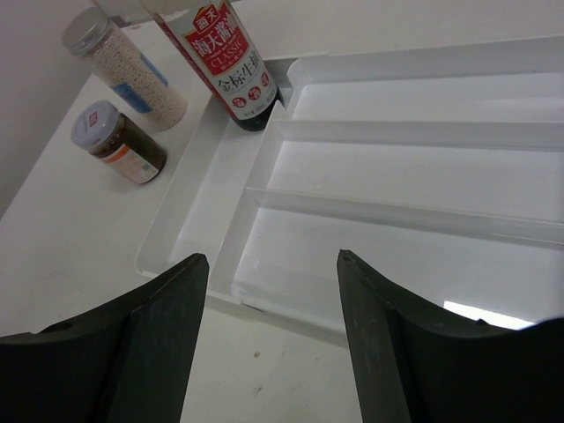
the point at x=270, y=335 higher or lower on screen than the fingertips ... lower
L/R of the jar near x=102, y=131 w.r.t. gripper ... left
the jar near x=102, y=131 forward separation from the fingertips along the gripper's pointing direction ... 230 mm
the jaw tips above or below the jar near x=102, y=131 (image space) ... below
